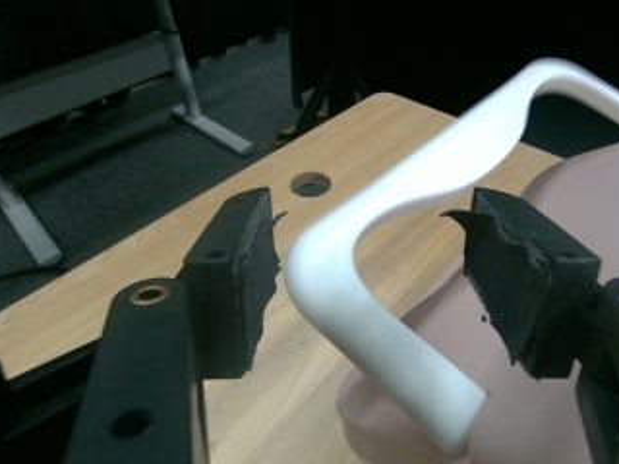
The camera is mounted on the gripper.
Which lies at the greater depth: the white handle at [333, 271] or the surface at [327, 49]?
The surface at [327, 49] is more distant.
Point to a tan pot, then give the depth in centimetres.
I can't find the tan pot in this picture.
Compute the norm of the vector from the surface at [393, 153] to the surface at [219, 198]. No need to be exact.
23 cm or so.
